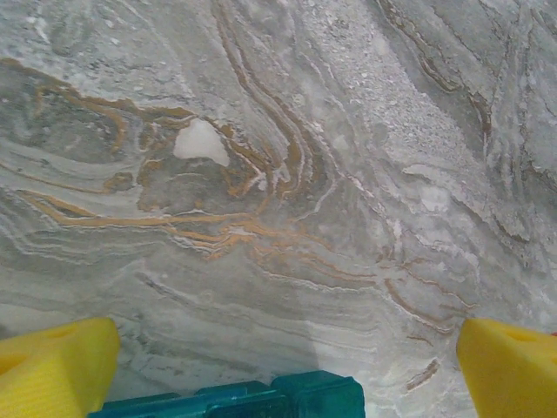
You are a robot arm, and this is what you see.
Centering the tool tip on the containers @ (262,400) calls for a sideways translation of 0.8 cm left.
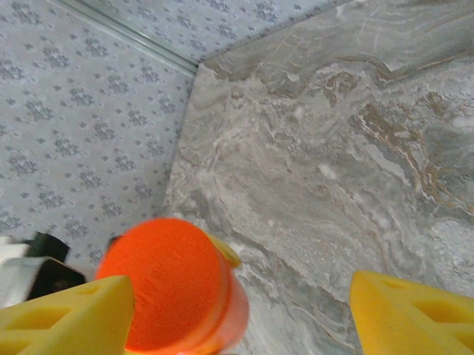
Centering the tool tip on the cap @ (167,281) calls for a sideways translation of 2.7 cm left.
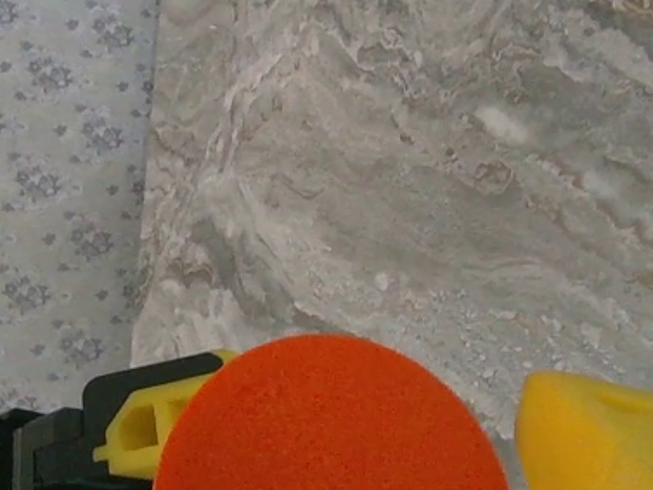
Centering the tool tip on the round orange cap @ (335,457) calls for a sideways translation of 1.3 cm right.
